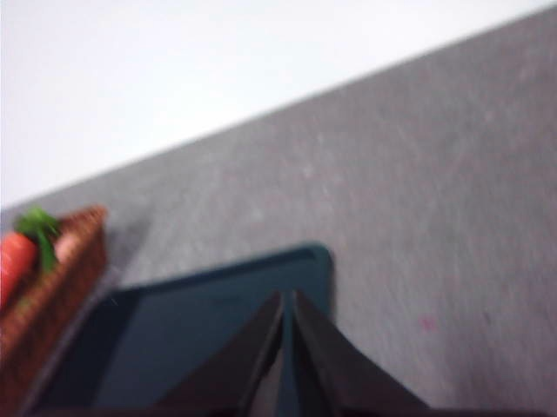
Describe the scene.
A dark, flat item with rounded corners lies on a speckled grey surface. To its left is a brown basket-like container holding something orange-red and something green. A dark gripper shape pokes in at the bottom, and the view is blurry and tilted.
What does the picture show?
A blurry, tilted view of a grey surface with a dark flat tray-like item and a brown container of colourful items on the left.
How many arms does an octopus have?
Eight arms
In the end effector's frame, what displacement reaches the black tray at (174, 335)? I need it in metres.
0.096 metres left, 0.154 metres down and 0.172 metres forward
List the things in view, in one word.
Tray, basket, carrot, gripper, countertop
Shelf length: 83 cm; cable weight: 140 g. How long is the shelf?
The shelf is 83 cm long.
